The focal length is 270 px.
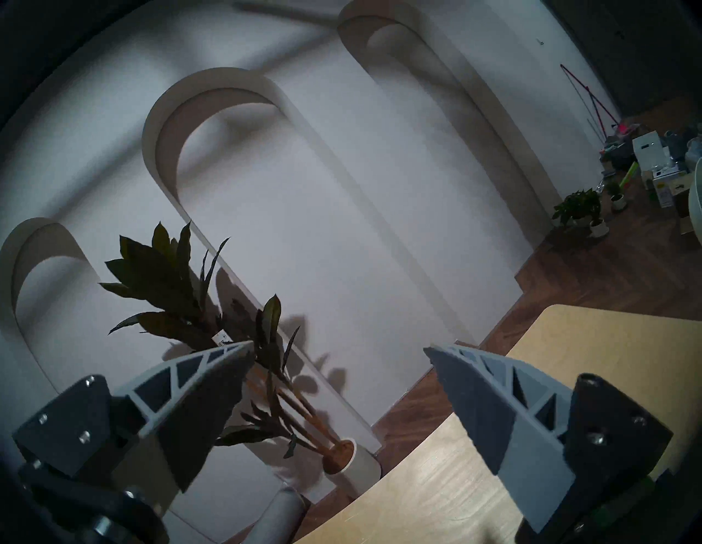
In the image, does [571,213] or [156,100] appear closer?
[156,100]

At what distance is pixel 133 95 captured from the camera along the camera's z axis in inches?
44.43

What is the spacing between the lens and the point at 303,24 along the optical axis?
4.467ft

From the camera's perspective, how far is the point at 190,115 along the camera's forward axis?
4.530 ft

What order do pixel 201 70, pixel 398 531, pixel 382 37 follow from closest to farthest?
pixel 398 531, pixel 201 70, pixel 382 37

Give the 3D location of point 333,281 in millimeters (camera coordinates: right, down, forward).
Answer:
(-67, 67, 1551)

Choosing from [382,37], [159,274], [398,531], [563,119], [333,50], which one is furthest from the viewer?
[563,119]

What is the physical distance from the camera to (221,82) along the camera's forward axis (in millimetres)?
1361

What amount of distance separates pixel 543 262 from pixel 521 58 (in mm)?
1695

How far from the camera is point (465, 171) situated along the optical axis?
1.80 metres

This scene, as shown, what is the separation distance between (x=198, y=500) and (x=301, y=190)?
1947mm

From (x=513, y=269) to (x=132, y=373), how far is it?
2.51 metres

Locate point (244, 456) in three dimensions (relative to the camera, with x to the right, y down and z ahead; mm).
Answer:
(-569, 1052, 1371)

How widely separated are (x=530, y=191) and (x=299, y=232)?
1.83m

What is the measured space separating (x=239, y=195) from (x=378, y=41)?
1489 mm

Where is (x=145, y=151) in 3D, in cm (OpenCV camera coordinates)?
(-100.6, -59.7, 118.8)

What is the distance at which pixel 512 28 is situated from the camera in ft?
6.90

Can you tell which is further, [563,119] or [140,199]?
[563,119]

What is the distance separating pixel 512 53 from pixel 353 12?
131.7 cm

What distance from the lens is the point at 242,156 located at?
56.98 inches

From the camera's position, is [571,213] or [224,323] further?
[571,213]

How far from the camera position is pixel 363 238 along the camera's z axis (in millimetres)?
1596

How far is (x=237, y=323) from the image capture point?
1.16 m
